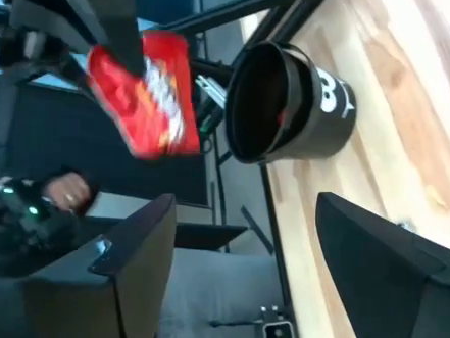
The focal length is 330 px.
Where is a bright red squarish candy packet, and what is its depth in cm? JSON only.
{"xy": [146, 103], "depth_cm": 18.6}
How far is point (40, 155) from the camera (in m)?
2.121
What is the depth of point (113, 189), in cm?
227.9
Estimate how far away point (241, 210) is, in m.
2.259
